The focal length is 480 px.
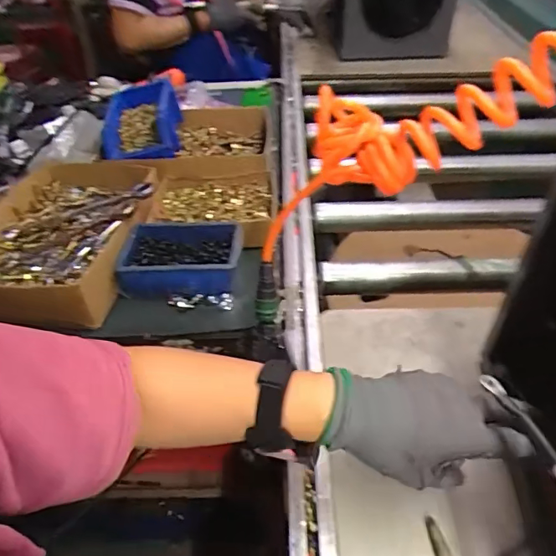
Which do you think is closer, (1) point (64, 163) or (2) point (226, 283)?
(2) point (226, 283)

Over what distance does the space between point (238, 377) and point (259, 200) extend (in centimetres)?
37.2

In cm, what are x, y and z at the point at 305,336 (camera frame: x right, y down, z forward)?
(3.2, 6.9, 56.7)

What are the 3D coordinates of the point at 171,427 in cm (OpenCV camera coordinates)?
(-8.1, 11.4, 36.2)

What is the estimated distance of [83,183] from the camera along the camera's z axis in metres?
0.699

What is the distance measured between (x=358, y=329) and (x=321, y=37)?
0.959 metres

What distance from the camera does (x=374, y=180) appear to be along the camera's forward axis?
399 mm

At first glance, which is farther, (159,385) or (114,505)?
(114,505)

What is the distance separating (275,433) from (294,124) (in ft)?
2.446

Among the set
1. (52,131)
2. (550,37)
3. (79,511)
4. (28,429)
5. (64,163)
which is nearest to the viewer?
(28,429)

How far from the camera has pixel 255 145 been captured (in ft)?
2.667

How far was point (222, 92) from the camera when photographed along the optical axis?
3.261 feet

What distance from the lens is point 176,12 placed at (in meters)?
1.115

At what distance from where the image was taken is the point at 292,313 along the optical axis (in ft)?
1.919

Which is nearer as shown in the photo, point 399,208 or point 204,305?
point 204,305

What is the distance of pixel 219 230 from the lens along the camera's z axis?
23.49 inches

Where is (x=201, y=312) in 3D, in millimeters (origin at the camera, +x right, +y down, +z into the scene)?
(-92, 42, 570)

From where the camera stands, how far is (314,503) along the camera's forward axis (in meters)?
0.422

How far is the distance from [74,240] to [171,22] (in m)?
0.752

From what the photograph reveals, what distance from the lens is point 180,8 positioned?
3.608 feet

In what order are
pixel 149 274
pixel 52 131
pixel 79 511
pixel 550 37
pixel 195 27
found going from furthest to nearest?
1. pixel 195 27
2. pixel 79 511
3. pixel 52 131
4. pixel 149 274
5. pixel 550 37

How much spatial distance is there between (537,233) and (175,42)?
101.5 cm

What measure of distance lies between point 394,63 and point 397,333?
969 mm
